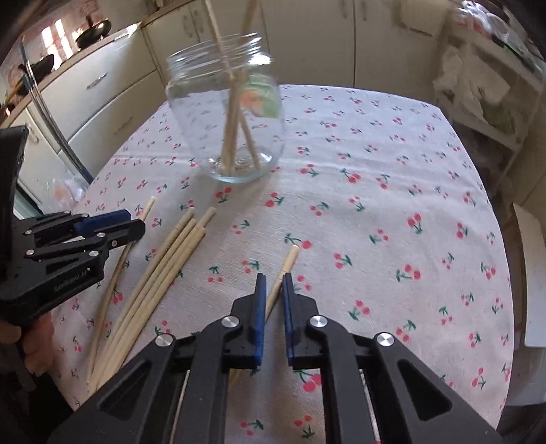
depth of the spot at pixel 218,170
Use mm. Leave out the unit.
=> 177
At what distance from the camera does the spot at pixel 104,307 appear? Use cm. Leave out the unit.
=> 13.1
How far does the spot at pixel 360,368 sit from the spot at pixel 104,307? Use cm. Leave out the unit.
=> 19.3
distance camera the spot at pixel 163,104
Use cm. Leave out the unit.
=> 35.2
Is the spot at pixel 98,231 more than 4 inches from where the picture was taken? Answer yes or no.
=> Yes.
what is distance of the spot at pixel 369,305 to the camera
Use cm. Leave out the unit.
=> 11.2
